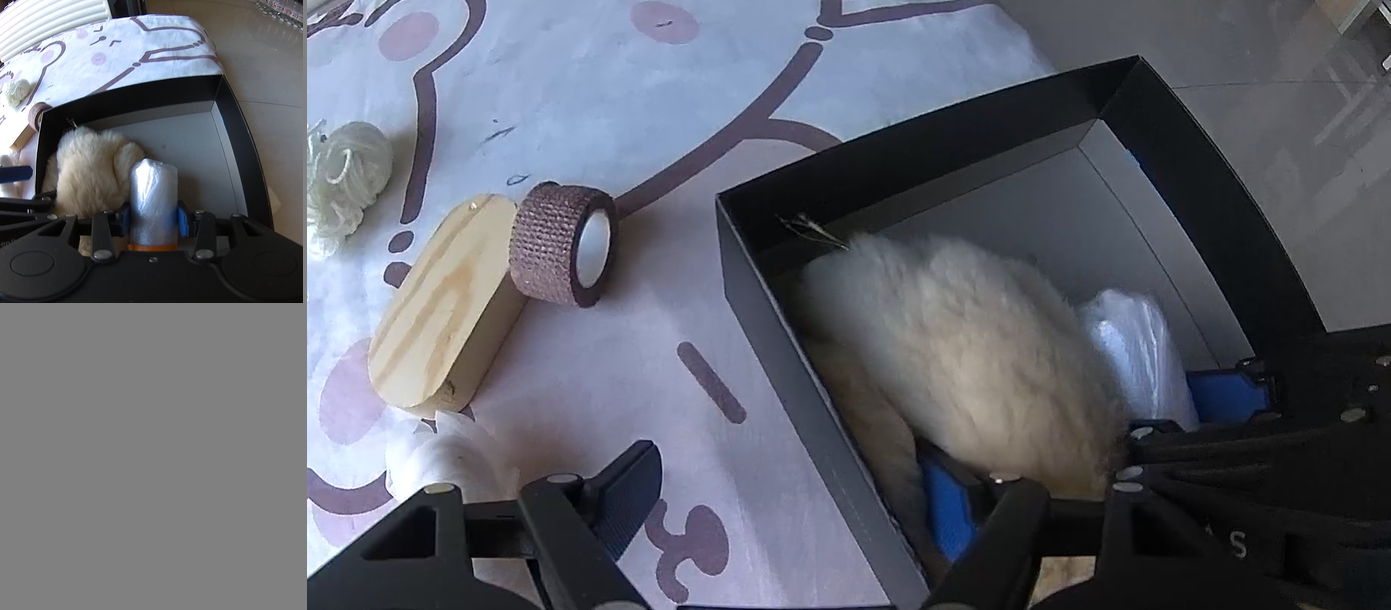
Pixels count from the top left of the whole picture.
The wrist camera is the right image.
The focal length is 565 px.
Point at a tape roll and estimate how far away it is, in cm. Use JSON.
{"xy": [568, 246], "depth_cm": 17.5}
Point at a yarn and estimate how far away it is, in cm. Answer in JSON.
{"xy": [334, 175], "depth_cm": 18.8}
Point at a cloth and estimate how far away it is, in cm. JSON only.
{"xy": [651, 73], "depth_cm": 25.3}
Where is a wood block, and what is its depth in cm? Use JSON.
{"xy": [443, 303], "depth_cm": 18.3}
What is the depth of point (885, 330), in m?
0.147
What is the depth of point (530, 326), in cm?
20.4
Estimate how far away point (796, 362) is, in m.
0.143
